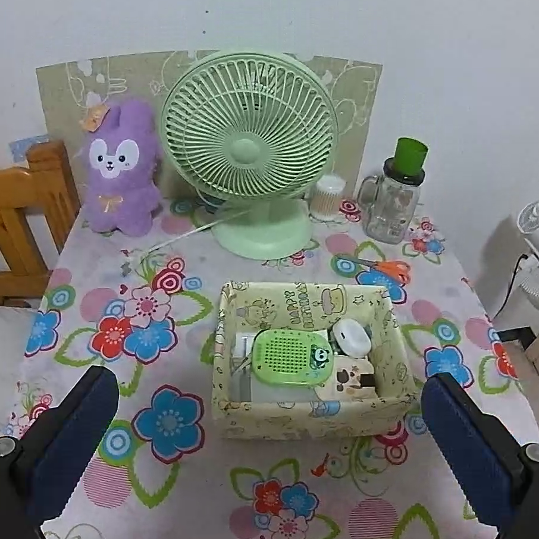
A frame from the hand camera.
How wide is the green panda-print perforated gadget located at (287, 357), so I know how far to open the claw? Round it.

Around 9 centimetres.

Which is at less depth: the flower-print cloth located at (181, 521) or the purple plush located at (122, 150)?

The flower-print cloth.

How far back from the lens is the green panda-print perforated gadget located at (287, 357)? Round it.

Around 40 centimetres.

